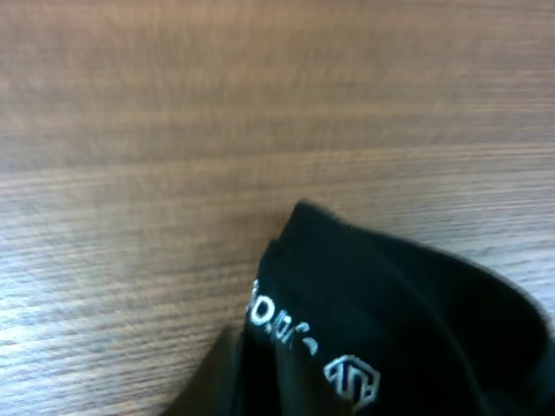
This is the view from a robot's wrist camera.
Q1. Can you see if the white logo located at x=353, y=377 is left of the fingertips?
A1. no

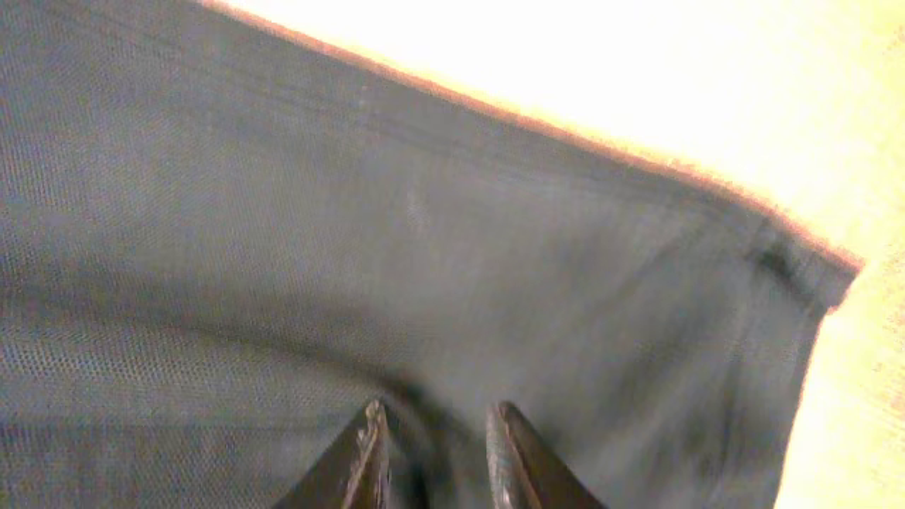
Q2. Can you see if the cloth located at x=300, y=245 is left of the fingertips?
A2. yes

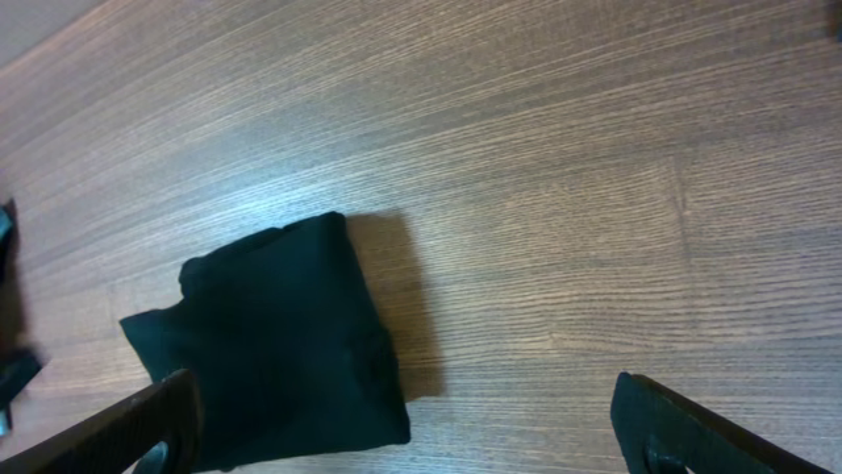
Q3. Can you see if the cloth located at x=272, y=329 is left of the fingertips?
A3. yes

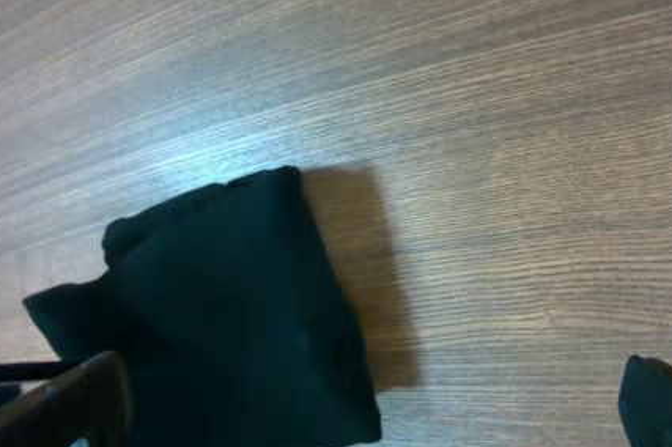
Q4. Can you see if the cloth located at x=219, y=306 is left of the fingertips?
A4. yes

